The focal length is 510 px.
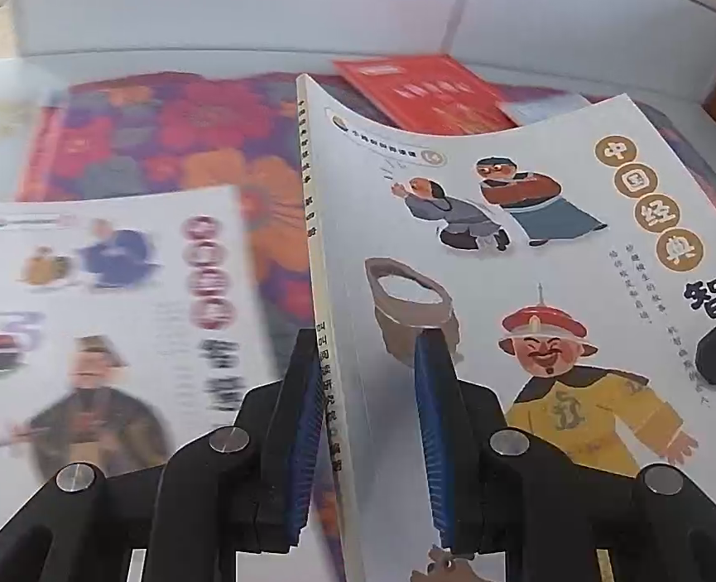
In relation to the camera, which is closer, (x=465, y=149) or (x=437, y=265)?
(x=437, y=265)

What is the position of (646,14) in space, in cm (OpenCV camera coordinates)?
(40.4, -36.9, 54.5)

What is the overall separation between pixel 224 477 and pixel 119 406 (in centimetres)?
15.6

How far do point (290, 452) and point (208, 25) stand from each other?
1.659ft

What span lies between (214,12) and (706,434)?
0.530 m

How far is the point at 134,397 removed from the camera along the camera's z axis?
8.24 inches

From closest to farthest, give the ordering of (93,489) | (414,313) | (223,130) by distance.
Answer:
(93,489), (414,313), (223,130)

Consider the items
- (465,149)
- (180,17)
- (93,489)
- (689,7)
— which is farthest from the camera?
(689,7)

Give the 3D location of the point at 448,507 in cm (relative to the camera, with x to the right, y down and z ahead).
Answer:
(1.4, 3.4, 7.3)

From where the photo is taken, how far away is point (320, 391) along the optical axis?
0.112m

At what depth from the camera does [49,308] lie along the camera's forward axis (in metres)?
0.222

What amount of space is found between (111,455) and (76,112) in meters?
0.313

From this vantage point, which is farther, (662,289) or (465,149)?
(465,149)

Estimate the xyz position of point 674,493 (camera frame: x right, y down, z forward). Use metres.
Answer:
(0.048, 0.033, 0.064)

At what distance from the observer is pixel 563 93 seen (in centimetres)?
55.9

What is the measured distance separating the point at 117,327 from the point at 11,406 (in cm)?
6.8

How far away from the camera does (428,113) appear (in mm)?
453

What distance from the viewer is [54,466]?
0.182m

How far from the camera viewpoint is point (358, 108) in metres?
0.447

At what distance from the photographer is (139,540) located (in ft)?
0.227

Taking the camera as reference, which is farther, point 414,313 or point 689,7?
point 689,7

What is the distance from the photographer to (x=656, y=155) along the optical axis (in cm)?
17.6

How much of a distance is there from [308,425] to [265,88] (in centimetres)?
41.0
